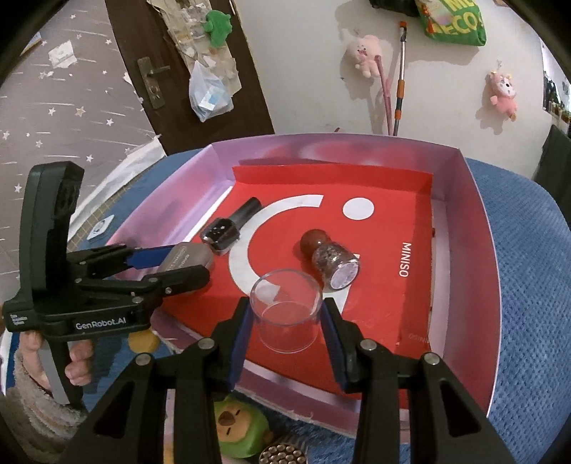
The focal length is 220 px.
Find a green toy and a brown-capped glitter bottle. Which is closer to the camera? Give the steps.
Green toy: pixel (242, 429), depth ≈ 8.9 cm
Brown-capped glitter bottle: pixel (335, 263), depth ≈ 15.2 cm
Depths: 8.9 < 15.2
Closer to the camera: green toy
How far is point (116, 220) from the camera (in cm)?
38.0
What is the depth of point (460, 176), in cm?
13.8
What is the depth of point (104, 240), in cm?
34.0
